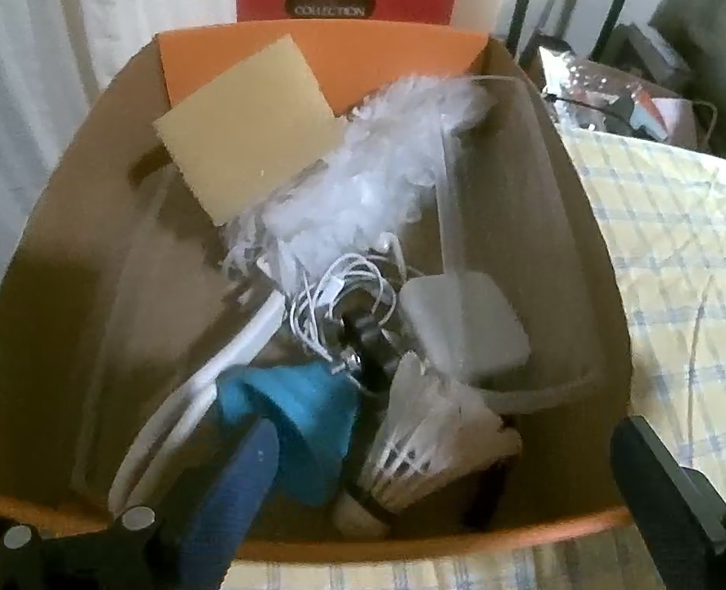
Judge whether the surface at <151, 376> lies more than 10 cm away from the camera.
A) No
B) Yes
B
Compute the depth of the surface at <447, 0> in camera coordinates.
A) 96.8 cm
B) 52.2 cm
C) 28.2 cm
B
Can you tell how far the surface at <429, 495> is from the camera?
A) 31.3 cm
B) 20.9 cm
B
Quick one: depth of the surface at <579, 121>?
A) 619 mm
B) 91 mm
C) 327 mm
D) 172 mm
A
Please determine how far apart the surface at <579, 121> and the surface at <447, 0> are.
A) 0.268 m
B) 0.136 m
A
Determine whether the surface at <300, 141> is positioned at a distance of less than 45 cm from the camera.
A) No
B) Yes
B
